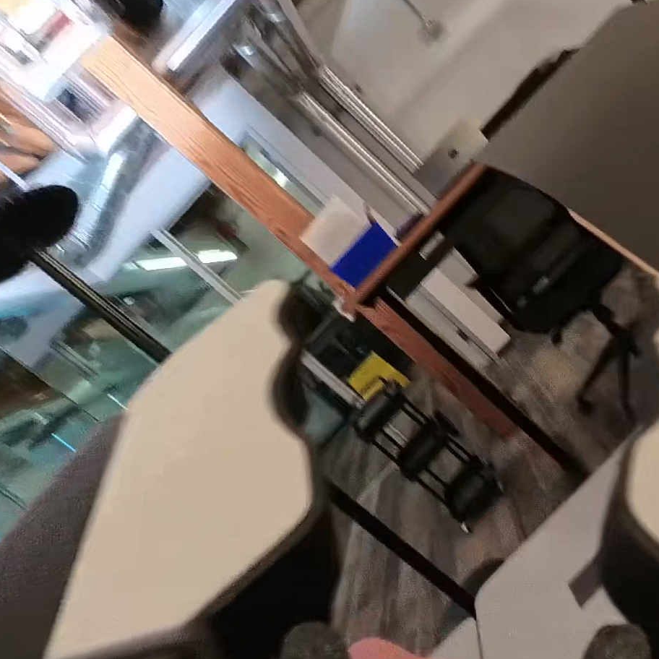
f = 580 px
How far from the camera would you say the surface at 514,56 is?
4.36 metres
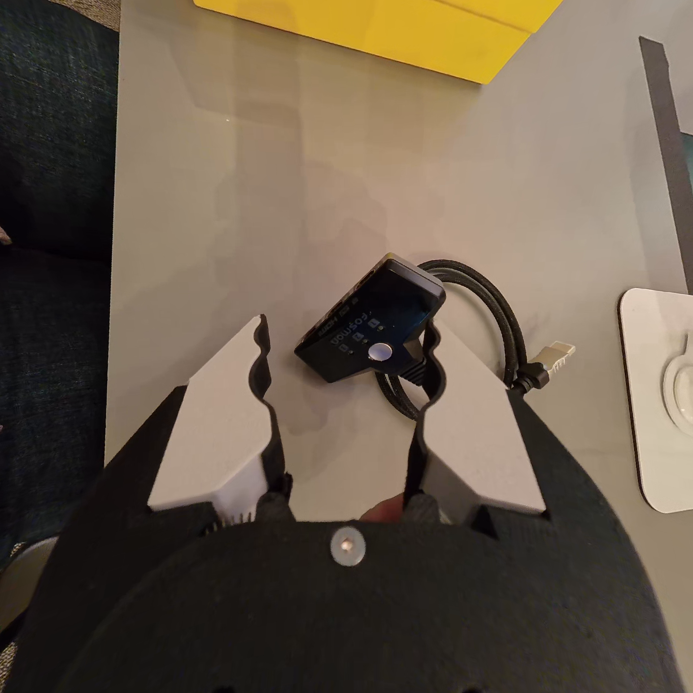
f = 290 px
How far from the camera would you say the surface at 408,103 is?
0.26 metres
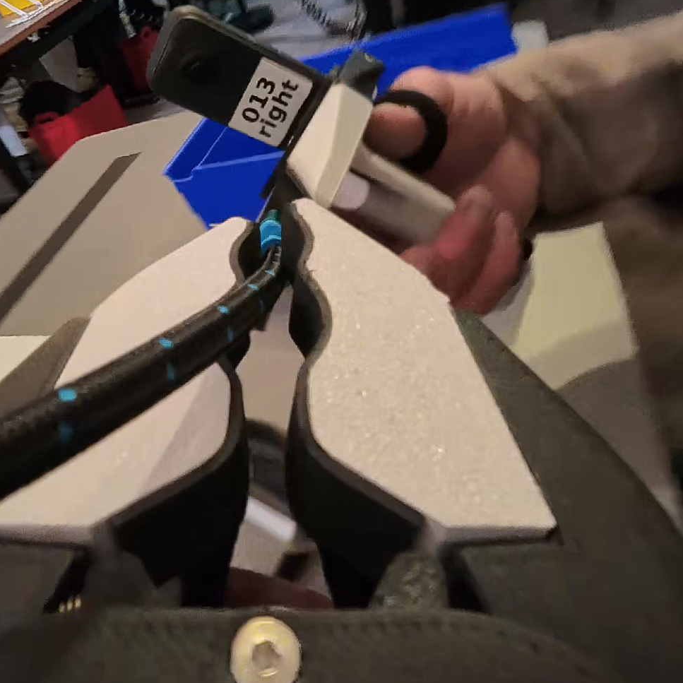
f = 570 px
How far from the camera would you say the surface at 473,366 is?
0.09 metres
